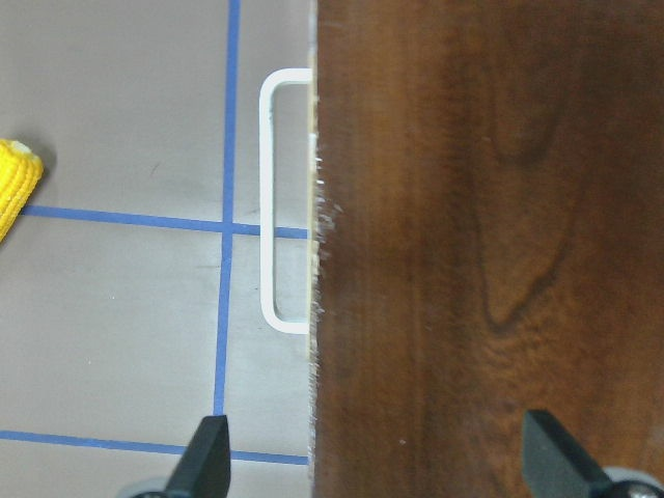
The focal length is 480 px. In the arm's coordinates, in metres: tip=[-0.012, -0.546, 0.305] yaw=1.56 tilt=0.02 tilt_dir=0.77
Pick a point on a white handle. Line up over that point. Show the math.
White handle: pixel (267, 196)
Spot straight below the gripper: (357, 334)
Offset right in the image ≈ -0.075 m
Offset up in the image ≈ 0.072 m
Image right, in the arm's axes = (cos(yaw), sin(yaw)) = (cos(1.56), sin(1.56)) = (0.011, 1.000)
Image up, in the arm's axes = (-sin(yaw), cos(yaw)) = (-1.000, 0.011)
Move = offset right * image right + offset up * image up = -0.075 * (0.011, 1.000) + 0.072 * (-1.000, 0.011) = (-0.073, -0.074) m
Goal = tip + move = (-0.012, -0.546) + (-0.073, -0.074) = (-0.085, -0.620) m
Length of the move = sqrt((-0.073)^2 + (-0.074)^2) = 0.104 m
Lined up before moving (within 0.02 m)? 0.104 >= 0.02, so no
